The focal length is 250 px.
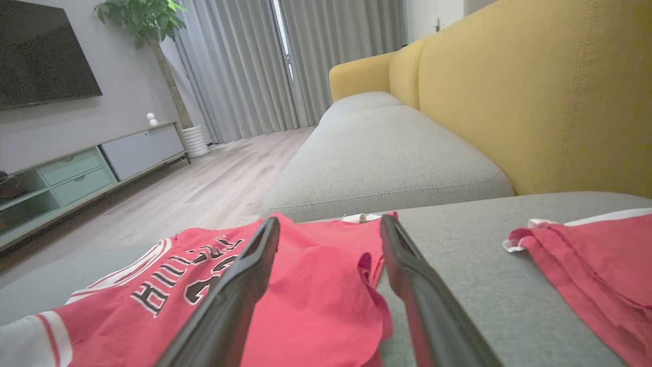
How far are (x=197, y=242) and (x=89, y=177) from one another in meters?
2.110

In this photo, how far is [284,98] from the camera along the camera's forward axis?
3.455 metres

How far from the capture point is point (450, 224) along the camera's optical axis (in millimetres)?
308

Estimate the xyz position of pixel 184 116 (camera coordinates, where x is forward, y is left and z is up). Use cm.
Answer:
(300.9, 171.4, 105.0)

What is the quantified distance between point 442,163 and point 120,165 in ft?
8.028

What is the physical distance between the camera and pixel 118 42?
246.6 cm

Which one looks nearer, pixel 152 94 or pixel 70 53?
pixel 70 53

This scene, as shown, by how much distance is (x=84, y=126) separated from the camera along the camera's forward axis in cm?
207.5

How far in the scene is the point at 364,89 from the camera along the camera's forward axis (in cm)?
248.4

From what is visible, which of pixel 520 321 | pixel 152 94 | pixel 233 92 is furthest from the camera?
pixel 233 92

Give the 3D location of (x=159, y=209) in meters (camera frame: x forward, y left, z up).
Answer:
(1.704, 1.145, -0.041)

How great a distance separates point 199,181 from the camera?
2.119 metres

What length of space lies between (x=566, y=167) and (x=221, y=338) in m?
0.568

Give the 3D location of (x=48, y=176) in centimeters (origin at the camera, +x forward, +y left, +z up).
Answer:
(156.4, 182.3, 18.1)

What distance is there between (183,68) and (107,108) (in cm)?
148.8

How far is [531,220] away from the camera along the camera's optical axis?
236 millimetres

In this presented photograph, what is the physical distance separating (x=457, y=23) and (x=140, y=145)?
2.540 metres

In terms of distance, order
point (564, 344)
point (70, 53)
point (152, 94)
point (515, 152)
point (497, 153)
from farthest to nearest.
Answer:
1. point (152, 94)
2. point (70, 53)
3. point (497, 153)
4. point (515, 152)
5. point (564, 344)

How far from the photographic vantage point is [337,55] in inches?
123.99

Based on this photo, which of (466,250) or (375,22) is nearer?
(466,250)

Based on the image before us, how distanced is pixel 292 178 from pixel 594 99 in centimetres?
56.8

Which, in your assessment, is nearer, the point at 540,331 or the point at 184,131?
the point at 540,331

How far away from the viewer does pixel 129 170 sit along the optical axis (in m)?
2.093
